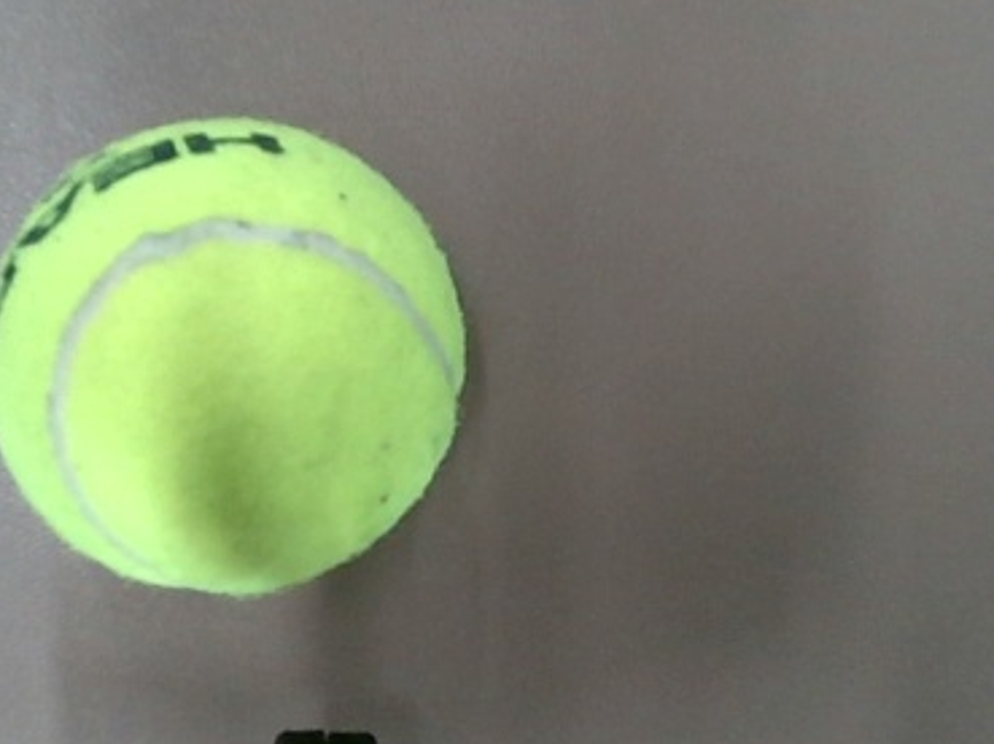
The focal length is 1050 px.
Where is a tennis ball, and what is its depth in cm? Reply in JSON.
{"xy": [222, 351], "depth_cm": 12.5}
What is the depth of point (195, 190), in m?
0.13
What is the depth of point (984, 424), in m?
0.19
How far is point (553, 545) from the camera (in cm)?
18.7
